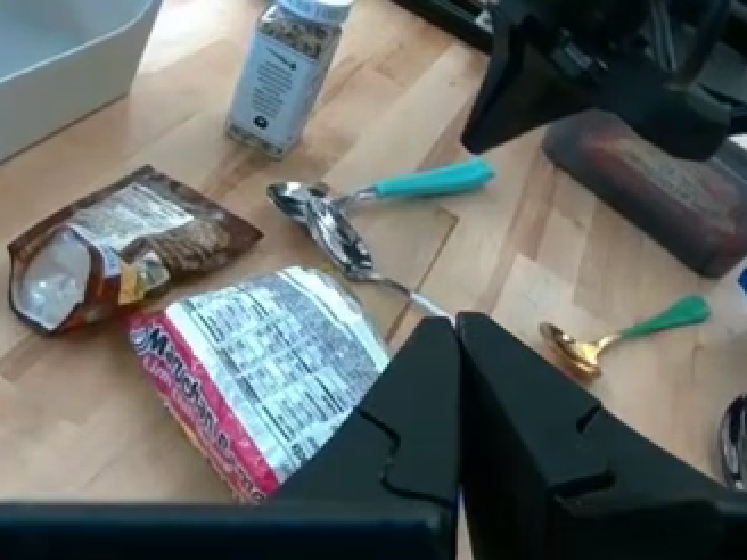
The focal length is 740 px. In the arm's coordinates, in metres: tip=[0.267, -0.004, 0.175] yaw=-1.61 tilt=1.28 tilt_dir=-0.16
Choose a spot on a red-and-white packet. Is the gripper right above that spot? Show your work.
Red-and-white packet: pixel (263, 353)
Where the gripper would land: below the image
Offset right in the image ≈ -0.001 m
Offset up in the image ≈ 0.113 m
Image right, in the arm's axes = (cos(yaw), sin(yaw)) = (cos(-1.61), sin(-1.61)) = (-0.039, -0.999)
Image up, in the arm's axes = (-sin(yaw), cos(yaw)) = (0.999, -0.039)
Move = offset right · image right + offset up · image up = -0.001 · (-0.039, -0.999) + 0.113 · (0.999, -0.039) = (0.113, -0.003) m
New position = tip + move = (0.267, -0.004) + (0.113, -0.003) = (0.380, -0.007) m
Distance to move = √(0.113² + (-0.003)²) = 0.113 m
Lined up (within 0.02 m)? 0.113 ≥ 0.02, so no
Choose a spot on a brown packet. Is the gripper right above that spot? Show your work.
Brown packet: pixel (140, 235)
Where the gripper would land: below the image
Offset right in the image ≈ -0.063 m
Offset up in the image ≈ 0.194 m
Image right, in the arm's axes = (cos(yaw), sin(yaw)) = (cos(-1.61), sin(-1.61)) = (-0.039, -0.999)
Image up, in the arm's axes = (-sin(yaw), cos(yaw)) = (0.999, -0.039)
Move = offset right · image right + offset up · image up = -0.063 · (-0.039, -0.999) + 0.194 · (0.999, -0.039) = (0.196, 0.055) m
New position = tip + move = (0.267, -0.004) + (0.196, 0.055) = (0.463, 0.051) m
Distance to move = √(0.196² + 0.055²) = 0.204 m
Lined up (within 0.02 m)? 0.204 ≥ 0.02, so no
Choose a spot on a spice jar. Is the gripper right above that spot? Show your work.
Spice jar: pixel (297, 28)
Where the gripper would land: below the image
Offset right in the image ≈ -0.020 m
Offset up in the image ≈ 0.311 m
Image right, in the arm's axes = (cos(yaw), sin(yaw)) = (cos(-1.61), sin(-1.61)) = (-0.039, -0.999)
Image up, in the arm's axes = (-sin(yaw), cos(yaw)) = (0.999, -0.039)
Move = offset right · image right + offset up · image up = -0.020 · (-0.039, -0.999) + 0.311 · (0.999, -0.039) = (0.311, 0.008) m
New position = tip + move = (0.267, -0.004) + (0.311, 0.008) = (0.578, 0.004) m
Distance to move = √(0.311² + 0.008²) = 0.311 m
Lined up (within 0.02 m)? 0.311 ≥ 0.02, so no
